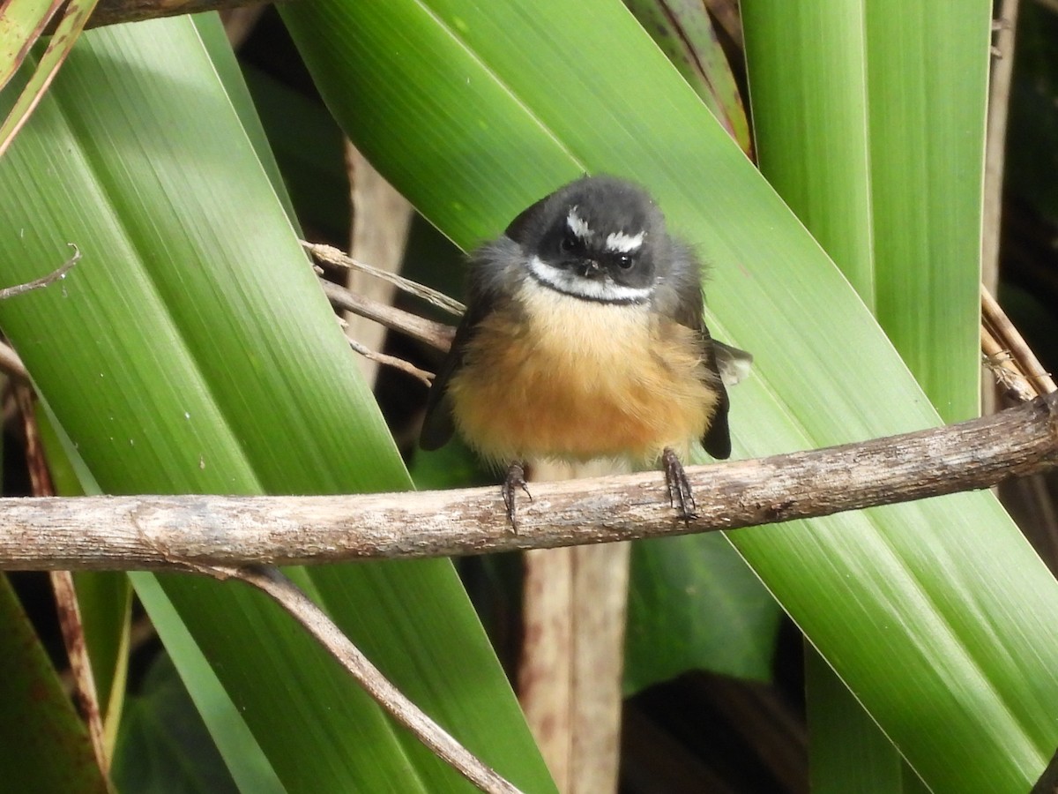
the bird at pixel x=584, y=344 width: 5.3 cm
